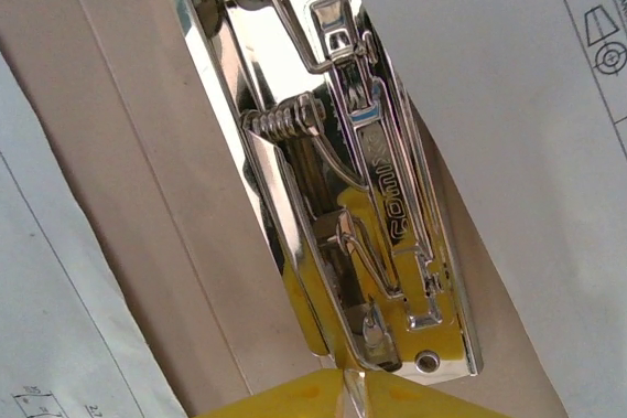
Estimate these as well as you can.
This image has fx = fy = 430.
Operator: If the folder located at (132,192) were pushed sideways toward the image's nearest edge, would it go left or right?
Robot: Left.
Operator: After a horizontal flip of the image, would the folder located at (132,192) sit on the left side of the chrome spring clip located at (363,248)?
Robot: No.
